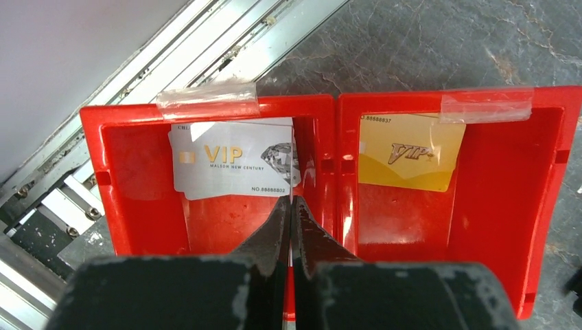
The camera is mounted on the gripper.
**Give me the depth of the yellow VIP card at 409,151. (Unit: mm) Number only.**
213

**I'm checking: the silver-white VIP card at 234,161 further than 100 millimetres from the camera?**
yes

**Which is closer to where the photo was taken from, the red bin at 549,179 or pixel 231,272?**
pixel 231,272

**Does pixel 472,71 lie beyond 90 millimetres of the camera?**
yes

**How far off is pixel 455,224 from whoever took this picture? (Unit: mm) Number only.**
236

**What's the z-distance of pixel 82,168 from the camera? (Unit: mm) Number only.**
246

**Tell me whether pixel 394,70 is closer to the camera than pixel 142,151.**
no

